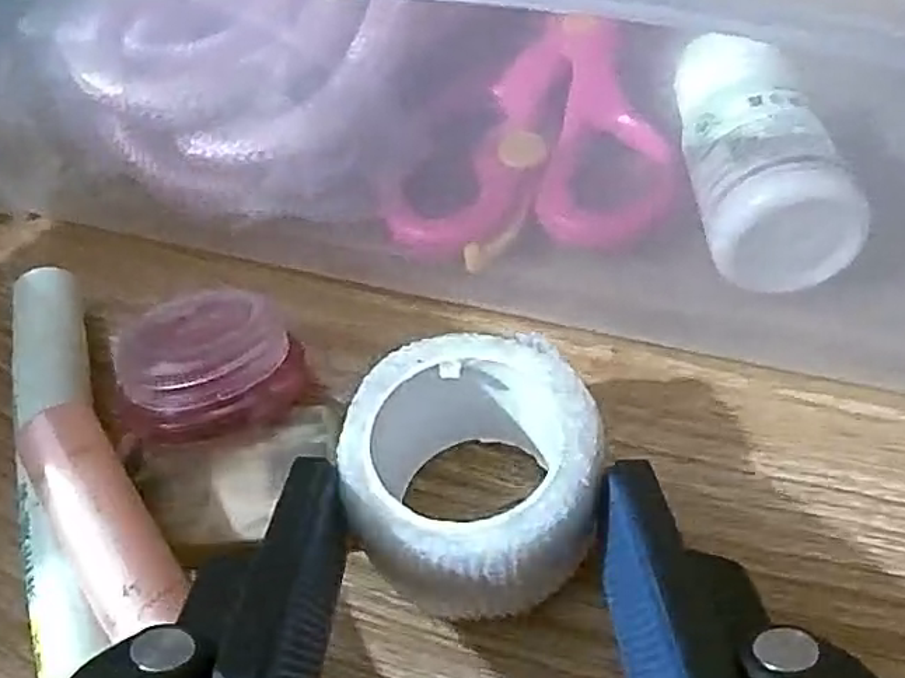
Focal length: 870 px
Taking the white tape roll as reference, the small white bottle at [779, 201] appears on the right side in the photo.
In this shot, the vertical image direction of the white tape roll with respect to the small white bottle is down.
